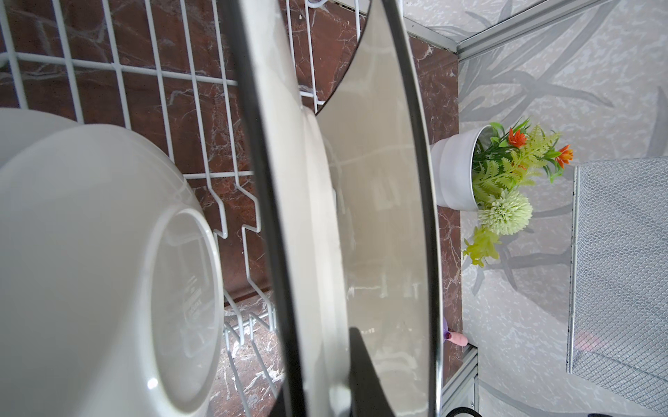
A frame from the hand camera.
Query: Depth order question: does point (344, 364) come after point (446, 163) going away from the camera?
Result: nope
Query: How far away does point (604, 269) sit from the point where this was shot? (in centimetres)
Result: About 41.9 centimeters.
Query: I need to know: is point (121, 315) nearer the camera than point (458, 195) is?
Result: yep
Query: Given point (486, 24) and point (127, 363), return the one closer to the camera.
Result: point (127, 363)
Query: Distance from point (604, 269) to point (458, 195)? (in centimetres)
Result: Looks like 32.6 centimeters.
